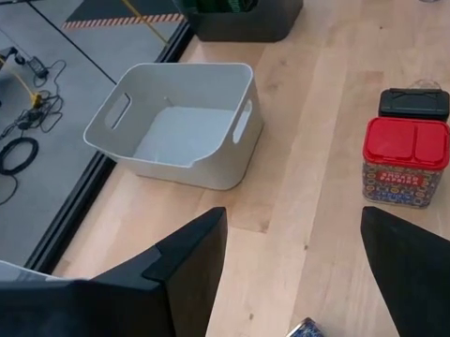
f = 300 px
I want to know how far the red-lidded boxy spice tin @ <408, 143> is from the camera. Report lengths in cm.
24.7 centimeters.

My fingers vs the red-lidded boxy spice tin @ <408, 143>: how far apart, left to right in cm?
Right by 10.7 centimeters.

